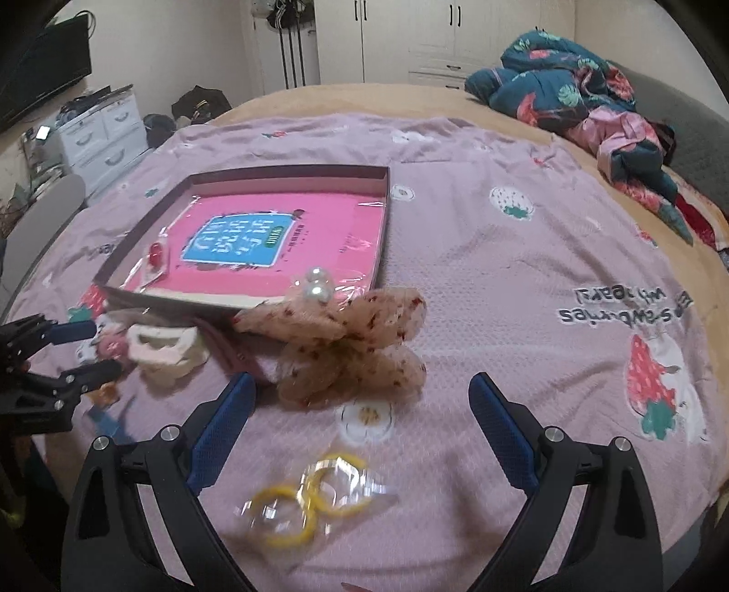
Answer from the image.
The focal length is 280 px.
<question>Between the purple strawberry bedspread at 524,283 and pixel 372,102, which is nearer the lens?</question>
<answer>purple strawberry bedspread at 524,283</answer>
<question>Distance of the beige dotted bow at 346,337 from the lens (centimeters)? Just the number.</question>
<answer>15.0</answer>
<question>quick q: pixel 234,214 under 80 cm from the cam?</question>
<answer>yes</answer>
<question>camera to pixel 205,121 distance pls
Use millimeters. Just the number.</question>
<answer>1471</answer>
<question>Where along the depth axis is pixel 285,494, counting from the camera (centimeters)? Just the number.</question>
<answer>11.9</answer>
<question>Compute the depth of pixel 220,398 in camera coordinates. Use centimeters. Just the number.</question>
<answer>8.7</answer>
